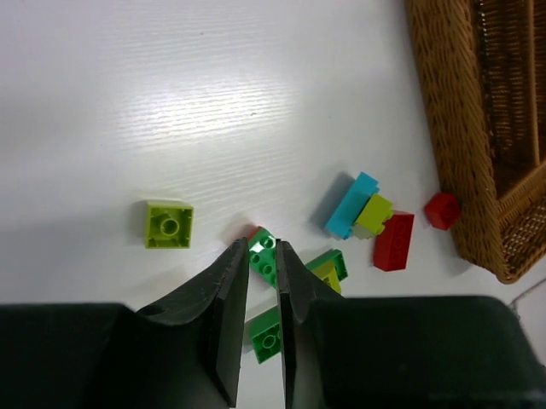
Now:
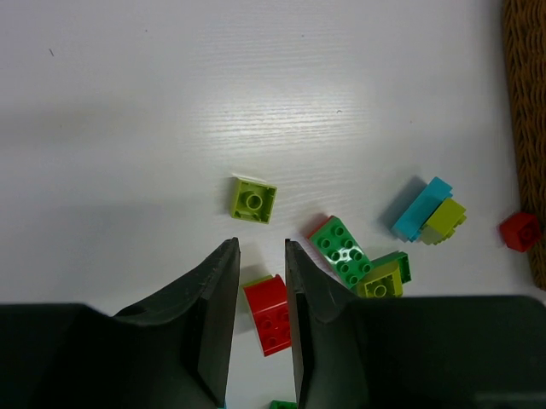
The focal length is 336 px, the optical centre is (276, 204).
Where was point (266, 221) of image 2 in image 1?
[187, 245]
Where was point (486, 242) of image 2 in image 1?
[414, 225]
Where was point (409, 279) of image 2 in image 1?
[345, 275]
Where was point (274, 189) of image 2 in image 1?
[190, 210]
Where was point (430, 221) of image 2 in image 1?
[360, 218]
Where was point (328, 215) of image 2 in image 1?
[255, 225]
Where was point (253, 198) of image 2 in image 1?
[168, 222]
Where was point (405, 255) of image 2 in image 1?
[339, 252]
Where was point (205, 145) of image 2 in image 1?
[101, 169]
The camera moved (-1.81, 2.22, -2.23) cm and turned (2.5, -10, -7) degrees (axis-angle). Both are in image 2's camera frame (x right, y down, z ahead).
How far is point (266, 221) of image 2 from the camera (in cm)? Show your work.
Match in image 1: (187, 245)
Lens distortion: small
Without the rotation = (187, 245) rotated by (-2.5, 10, 7) degrees = (242, 251)
Disparity in y = 251 − 221 = 30 px
Pixels from centre = 251 − 204 = 47 px
Depth = (focal length × move down − pixels from centre × move ahead) ÷ disparity = (336 × 2.22 − 47 × (-2.23)) ÷ 30 = (745.92 − (-104.81)) ÷ 30 = 850.73 ÷ 30 = 28.4 cm
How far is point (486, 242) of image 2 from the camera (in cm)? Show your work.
Match in image 1: (414, 225)
Lens distortion: small
Without the rotation = (414, 225) rotated by (-2.5, 10, 7) degrees = (484, 265)
Disparity in y = 265 − 242 = 23 px
Pixels from centre = 265 − 204 = 61 px
Depth = (focal length × move down − pixels from centre × move ahead) ÷ disparity = (336 × 2.22 − 61 × (-2.23)) ÷ 23 = (745.92 − (-136.03)) ÷ 23 = 881.95 ÷ 23 = 38.3 cm
